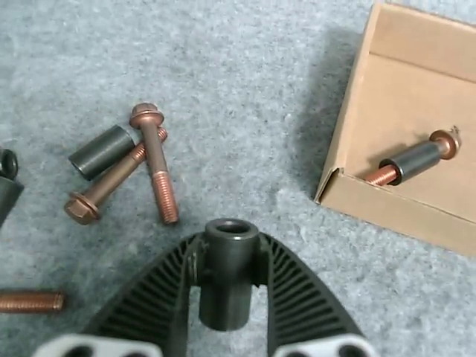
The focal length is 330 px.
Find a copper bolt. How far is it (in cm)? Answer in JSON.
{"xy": [146, 117], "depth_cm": 19.8}
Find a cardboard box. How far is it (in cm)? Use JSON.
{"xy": [412, 85], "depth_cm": 25.5}
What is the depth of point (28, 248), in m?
0.172
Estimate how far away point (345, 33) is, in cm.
28.3
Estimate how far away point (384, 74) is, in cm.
25.9
